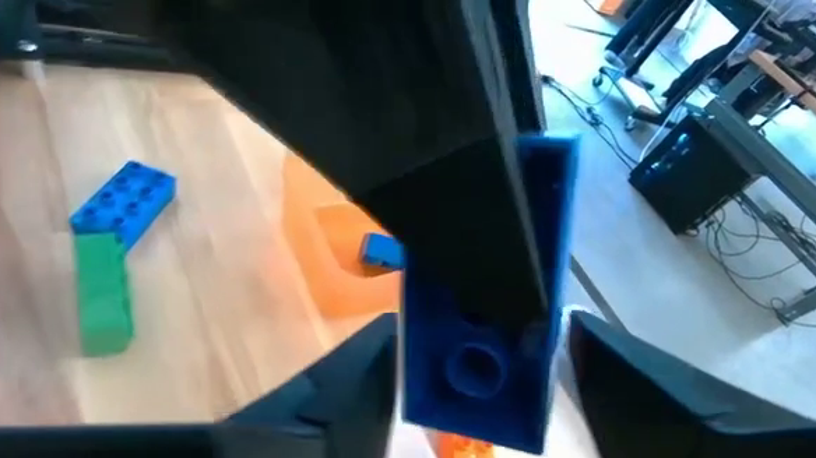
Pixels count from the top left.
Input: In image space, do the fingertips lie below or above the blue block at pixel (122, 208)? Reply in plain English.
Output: The fingertips appear below the blue block at pixel (122, 208) in the image.
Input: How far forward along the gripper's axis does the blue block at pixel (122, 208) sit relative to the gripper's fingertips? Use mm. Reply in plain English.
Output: Looking down the gripper's axis, the fingertips are behind the blue block at pixel (122, 208) by 186 millimeters.
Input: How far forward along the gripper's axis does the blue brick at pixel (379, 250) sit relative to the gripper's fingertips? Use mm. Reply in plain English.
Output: Looking down the gripper's axis, the fingertips are behind the blue brick at pixel (379, 250) by 239 millimeters.
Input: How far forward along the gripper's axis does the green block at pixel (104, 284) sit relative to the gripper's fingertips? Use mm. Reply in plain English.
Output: Looking down the gripper's axis, the fingertips are behind the green block at pixel (104, 284) by 131 millimeters.
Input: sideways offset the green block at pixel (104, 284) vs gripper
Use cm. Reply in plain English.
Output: Centering the tool tip on the green block at pixel (104, 284) calls for a sideways translation of 20.1 centimeters to the left.
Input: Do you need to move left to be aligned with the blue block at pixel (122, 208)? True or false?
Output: True
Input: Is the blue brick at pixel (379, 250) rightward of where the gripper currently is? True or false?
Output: False
